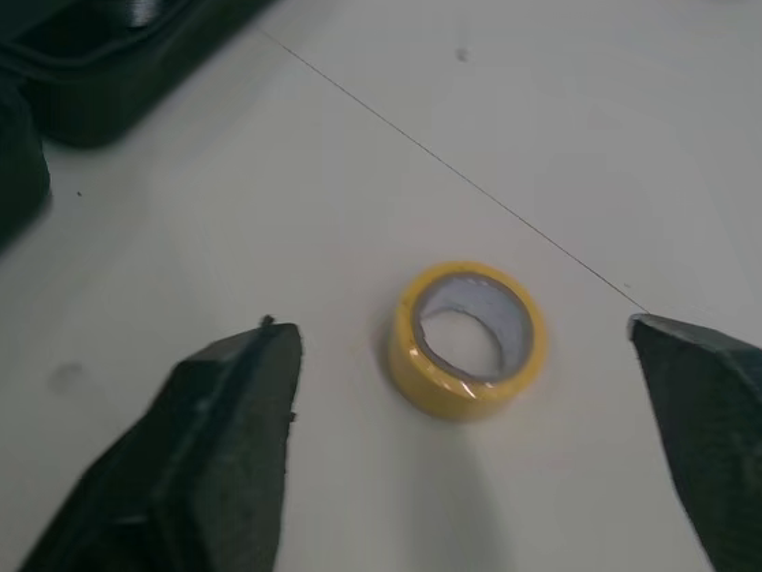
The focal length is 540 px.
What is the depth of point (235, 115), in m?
0.198
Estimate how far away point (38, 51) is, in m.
0.165
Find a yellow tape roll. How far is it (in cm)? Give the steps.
Pixel: (469, 288)
Endpoints: (408, 286), (515, 393)
Apparent size = √((515 − 408)² + (393 − 286)²) = 151 px
Real size ≈ 4.2 cm
Depth = focal length × real size / apparent size = 540 × 4.2 / 151 = 15.0 cm
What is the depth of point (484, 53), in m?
0.265
